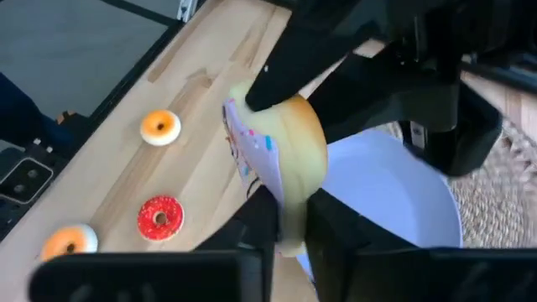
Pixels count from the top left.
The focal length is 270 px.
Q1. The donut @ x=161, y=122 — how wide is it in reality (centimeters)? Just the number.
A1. 4.7

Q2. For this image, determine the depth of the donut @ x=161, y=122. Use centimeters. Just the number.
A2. 33.9

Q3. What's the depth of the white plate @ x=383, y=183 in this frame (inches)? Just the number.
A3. 13.1

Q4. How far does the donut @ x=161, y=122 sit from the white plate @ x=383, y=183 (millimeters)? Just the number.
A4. 284

